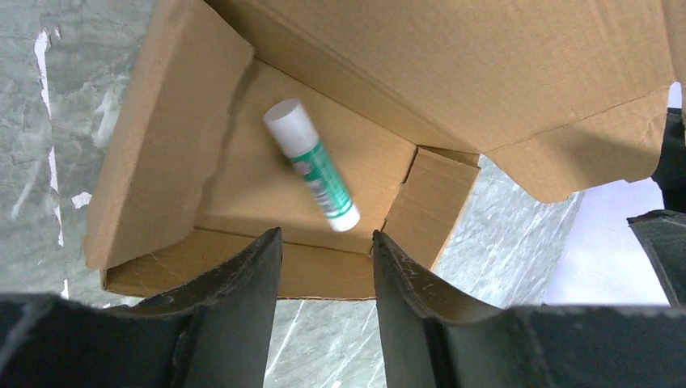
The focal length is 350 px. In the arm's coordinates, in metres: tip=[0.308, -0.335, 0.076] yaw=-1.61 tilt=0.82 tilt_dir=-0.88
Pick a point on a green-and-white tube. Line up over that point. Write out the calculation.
Green-and-white tube: pixel (311, 166)
Spot straight below the gripper: (263, 195)
Gap right in the image ≈ 0.017 m
Gap up in the image ≈ 0.020 m
Image right, in the arm's axes = (cos(yaw), sin(yaw)) = (cos(-1.61), sin(-1.61)) = (-0.039, -0.999)
Image up, in the arm's axes = (-sin(yaw), cos(yaw)) = (0.999, -0.039)
Move = gap right · image right + gap up · image up = 0.017 · (-0.039, -0.999) + 0.020 · (0.999, -0.039) = (0.019, -0.018) m
Target = tip + move = (0.308, -0.335) + (0.019, -0.018) = (0.327, -0.353) m
Distance to move = √(0.019² + (-0.018)²) = 0.026 m
Lined up before moving (within 0.02 m)? 0.026 ≥ 0.02, so no
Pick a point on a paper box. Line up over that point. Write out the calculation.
Paper box: pixel (162, 145)
Spot straight below the gripper: (263, 195)
Gap right in the image ≈ -0.056 m
Gap up in the image ≈ 0.045 m
Image right, in the arm's axes = (cos(yaw), sin(yaw)) = (cos(-1.61), sin(-1.61)) = (-0.039, -0.999)
Image up, in the arm's axes = (-sin(yaw), cos(yaw)) = (0.999, -0.039)
Move = gap right · image right + gap up · image up = -0.056 · (-0.039, -0.999) + 0.045 · (0.999, -0.039) = (0.047, 0.054) m
Target = tip + move = (0.308, -0.335) + (0.047, 0.054) = (0.355, -0.281) m
Distance to move = √(0.047² + 0.054²) = 0.072 m
Lined up before moving (within 0.02 m)? 0.072 ≥ 0.02, so no
